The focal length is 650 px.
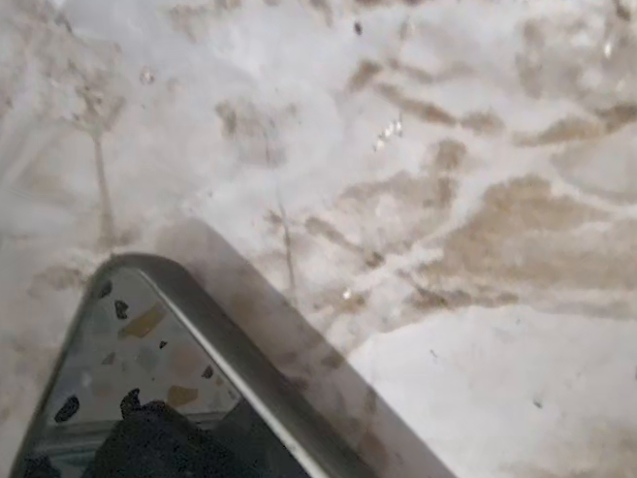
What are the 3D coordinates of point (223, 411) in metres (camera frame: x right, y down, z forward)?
(-0.016, 0.030, 0.123)

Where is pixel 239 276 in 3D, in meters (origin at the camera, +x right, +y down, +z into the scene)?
(-0.014, 0.008, 0.141)

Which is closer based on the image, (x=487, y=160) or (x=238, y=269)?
(x=487, y=160)

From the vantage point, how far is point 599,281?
0.093 meters

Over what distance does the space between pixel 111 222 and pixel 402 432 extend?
0.086 metres

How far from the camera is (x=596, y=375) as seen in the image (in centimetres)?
9.2

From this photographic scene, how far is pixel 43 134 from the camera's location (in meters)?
0.185

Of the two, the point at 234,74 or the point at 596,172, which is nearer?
the point at 596,172

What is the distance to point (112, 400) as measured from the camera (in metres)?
0.143

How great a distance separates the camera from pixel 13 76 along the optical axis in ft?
0.633

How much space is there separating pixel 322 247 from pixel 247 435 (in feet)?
0.115

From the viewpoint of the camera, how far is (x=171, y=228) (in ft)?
0.505

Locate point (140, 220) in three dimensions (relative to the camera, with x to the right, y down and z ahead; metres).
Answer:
(-0.037, -0.002, 0.161)

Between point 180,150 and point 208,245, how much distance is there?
0.067 ft

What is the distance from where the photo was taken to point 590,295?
0.094 metres

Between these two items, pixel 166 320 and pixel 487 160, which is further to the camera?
pixel 166 320

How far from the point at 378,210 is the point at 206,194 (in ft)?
0.141

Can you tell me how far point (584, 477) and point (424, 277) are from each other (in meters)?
0.042

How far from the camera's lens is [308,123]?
0.435 ft

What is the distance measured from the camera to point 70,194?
0.579 ft
